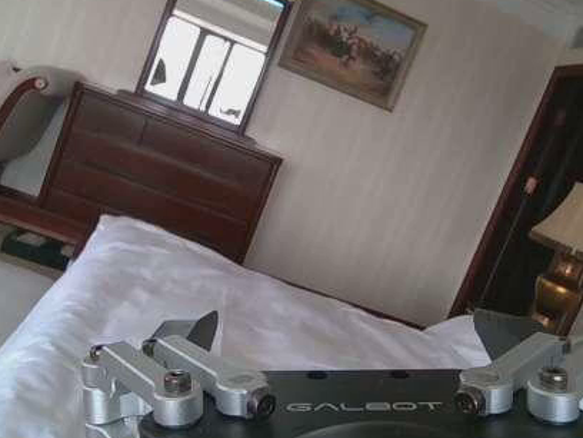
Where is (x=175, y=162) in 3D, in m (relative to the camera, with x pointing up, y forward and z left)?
(0.305, 3.045, 0.621)

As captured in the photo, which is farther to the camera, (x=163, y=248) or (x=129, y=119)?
(x=129, y=119)

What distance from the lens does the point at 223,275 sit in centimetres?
153.9

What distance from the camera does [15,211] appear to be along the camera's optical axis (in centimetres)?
159.9

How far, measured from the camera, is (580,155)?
137.34 inches

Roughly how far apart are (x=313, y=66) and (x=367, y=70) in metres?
0.349

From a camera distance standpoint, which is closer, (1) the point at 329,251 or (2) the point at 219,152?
(2) the point at 219,152

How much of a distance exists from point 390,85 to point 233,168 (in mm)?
1204

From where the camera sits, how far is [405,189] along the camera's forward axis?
3.720 metres

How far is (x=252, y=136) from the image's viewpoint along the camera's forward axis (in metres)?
3.529

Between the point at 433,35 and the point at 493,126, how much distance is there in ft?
2.414

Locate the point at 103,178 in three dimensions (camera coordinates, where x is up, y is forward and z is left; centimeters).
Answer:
(21.7, 300.7, 98.7)

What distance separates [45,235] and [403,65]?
8.547 ft

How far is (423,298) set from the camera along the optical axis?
388.9 cm

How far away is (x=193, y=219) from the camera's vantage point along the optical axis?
3.119m

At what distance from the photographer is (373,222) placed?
12.273 feet

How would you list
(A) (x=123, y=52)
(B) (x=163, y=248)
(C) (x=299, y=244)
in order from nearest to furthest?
(B) (x=163, y=248)
(A) (x=123, y=52)
(C) (x=299, y=244)

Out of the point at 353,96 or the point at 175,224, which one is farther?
the point at 353,96

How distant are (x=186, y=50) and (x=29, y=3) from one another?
0.912m

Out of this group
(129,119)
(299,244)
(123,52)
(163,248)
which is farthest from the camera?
(299,244)

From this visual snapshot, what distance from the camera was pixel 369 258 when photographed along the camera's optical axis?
3785 millimetres

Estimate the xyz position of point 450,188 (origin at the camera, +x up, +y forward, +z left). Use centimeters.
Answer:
(20.8, 375.4, -107.5)

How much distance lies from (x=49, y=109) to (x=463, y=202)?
262.1 centimetres
